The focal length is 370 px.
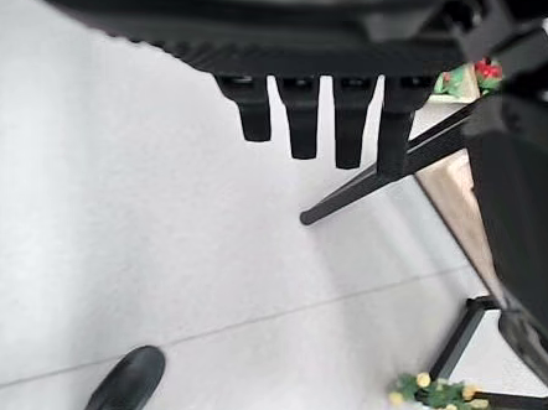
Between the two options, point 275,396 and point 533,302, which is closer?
point 533,302

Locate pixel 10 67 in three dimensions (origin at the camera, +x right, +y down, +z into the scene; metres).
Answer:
(-0.385, -0.205, 0.607)

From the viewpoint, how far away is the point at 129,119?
659 mm

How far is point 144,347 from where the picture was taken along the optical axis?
57.3cm

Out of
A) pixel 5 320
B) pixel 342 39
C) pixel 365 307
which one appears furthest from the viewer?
pixel 365 307

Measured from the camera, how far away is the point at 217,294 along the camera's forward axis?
637 mm

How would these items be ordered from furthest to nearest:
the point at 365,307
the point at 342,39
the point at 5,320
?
the point at 365,307 → the point at 5,320 → the point at 342,39

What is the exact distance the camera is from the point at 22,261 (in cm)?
55.3

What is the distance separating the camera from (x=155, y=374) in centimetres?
56.2

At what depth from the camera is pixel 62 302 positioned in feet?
1.828

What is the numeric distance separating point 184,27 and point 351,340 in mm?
726

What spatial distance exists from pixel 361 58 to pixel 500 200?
0.036m

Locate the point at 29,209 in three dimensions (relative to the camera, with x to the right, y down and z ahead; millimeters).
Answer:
(-334, 6, 571)

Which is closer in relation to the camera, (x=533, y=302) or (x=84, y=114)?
(x=533, y=302)

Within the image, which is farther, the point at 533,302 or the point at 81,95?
the point at 81,95

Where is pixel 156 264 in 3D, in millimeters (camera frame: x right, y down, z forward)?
(-178, 91, 615)

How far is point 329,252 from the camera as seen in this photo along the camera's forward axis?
0.749m

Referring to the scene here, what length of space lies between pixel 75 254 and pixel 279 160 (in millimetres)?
381

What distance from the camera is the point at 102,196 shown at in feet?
2.002

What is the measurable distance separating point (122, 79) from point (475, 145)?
705 mm

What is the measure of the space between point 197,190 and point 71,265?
0.212 metres

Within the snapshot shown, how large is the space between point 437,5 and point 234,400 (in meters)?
0.646

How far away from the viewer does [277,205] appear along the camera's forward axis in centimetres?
73.0
